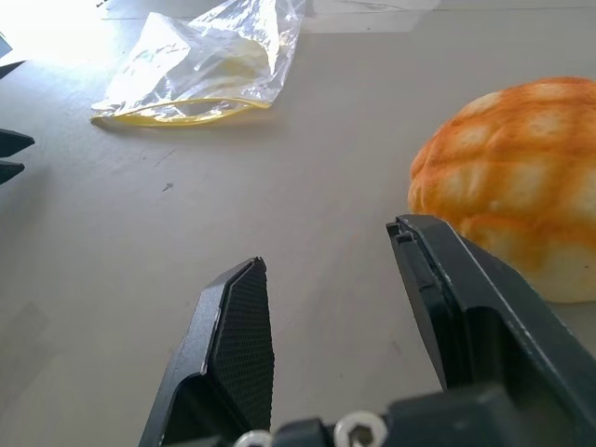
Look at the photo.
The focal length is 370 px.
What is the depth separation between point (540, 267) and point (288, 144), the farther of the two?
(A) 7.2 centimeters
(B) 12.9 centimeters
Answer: (B)
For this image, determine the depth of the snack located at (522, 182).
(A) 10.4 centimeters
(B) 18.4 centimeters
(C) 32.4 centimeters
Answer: (A)
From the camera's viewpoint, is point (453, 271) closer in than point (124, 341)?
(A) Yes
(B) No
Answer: (A)
